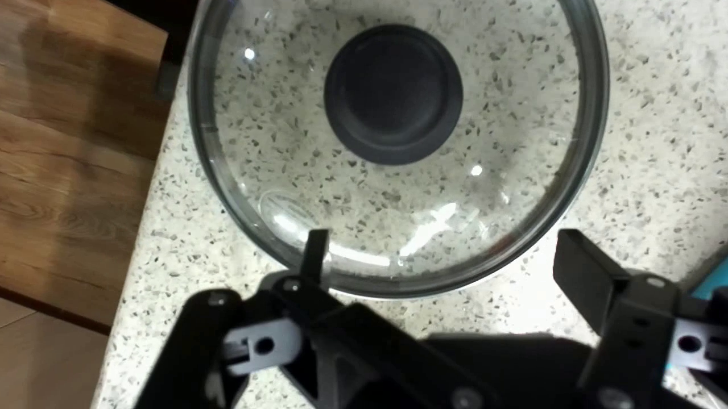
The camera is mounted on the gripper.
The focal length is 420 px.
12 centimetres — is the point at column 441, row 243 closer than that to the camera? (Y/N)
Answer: N
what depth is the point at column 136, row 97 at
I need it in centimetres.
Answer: about 108.1 centimetres
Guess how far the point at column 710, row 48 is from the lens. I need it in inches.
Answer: about 7.6 inches
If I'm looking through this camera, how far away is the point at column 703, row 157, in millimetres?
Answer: about 199 millimetres
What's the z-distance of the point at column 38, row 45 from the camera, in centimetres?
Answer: about 108.6 centimetres
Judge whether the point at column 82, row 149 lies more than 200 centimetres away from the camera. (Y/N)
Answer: N
